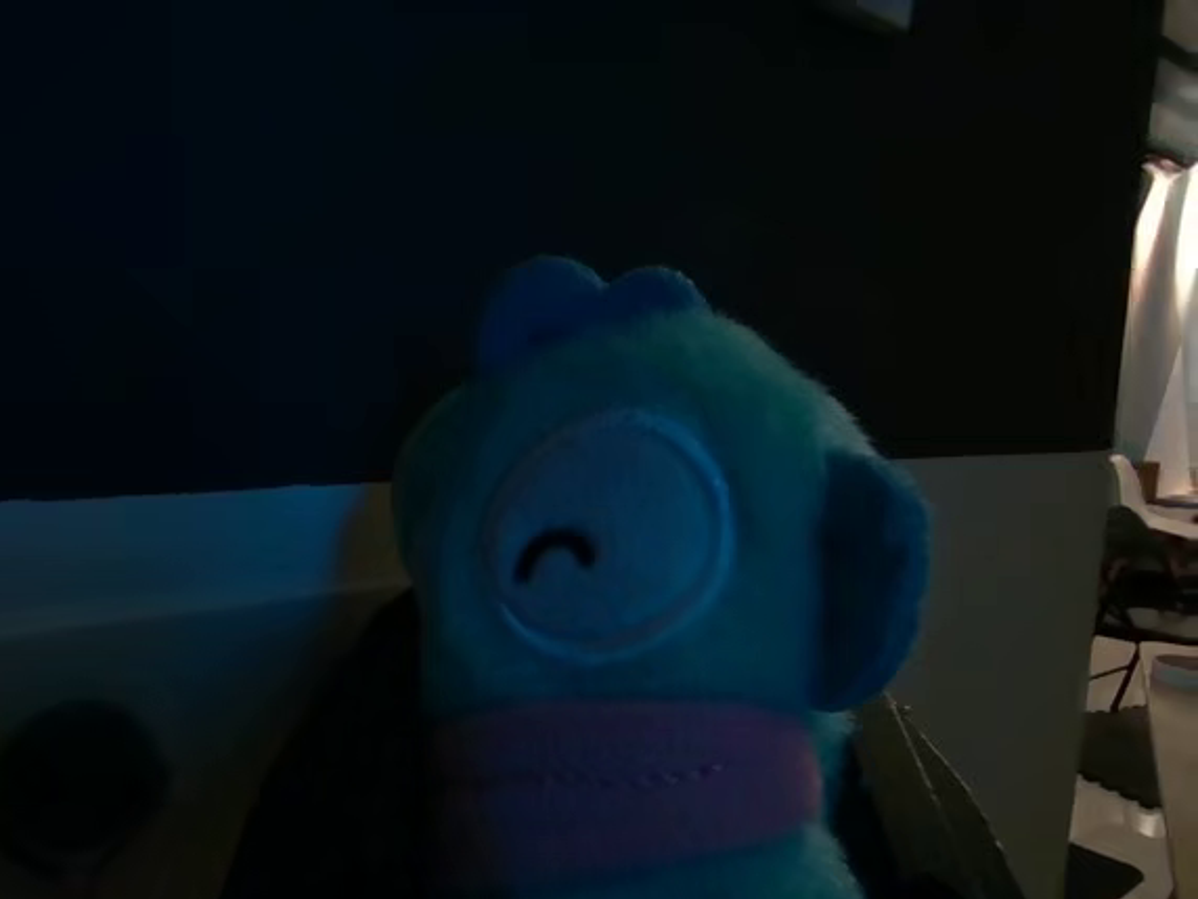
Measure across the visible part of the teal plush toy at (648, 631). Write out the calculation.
Actual size: about 4.3 cm
Opposite edges: (424, 631), (914, 631)
Size in the image = 914 - 424 = 490 px
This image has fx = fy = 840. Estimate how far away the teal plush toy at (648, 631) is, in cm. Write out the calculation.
Depth = focal length * actual size / size in the image = 840 * 4.3 / 490 = 7.4 cm
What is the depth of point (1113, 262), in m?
0.29
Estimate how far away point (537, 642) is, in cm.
7.2
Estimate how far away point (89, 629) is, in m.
0.10
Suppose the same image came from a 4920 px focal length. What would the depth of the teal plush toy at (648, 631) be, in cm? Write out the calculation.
Depth = focal length * actual size / size in the image = 4920 * 4.3 / 490 = 43.2 cm
